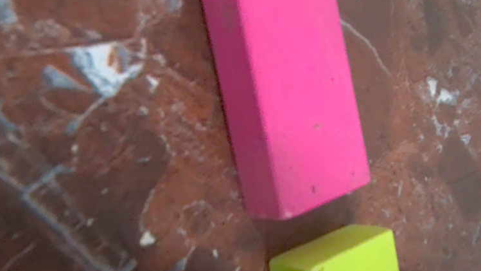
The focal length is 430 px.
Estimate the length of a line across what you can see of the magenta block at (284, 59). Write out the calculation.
Real size ≈ 3.1 cm
Endpoints: (217, 73), (345, 47)
Apparent size = √((345 - 217)² + (73 - 47)²) = 131 px
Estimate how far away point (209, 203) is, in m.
0.095
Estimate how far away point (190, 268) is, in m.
0.091
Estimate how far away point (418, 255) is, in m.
0.136
